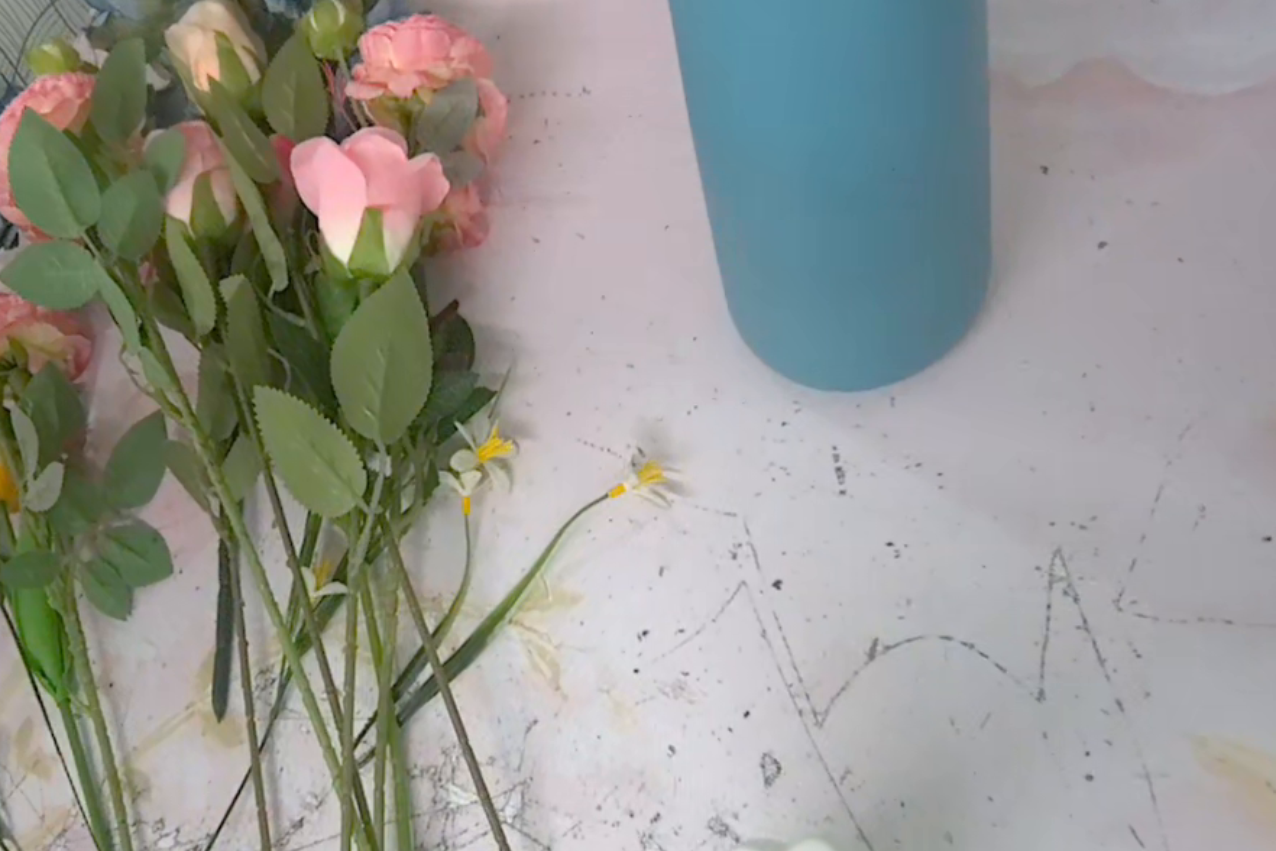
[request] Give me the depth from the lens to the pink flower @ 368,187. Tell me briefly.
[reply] Somewhere near 39.4 cm.
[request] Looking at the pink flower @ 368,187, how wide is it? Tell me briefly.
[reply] roughly 5.5 cm
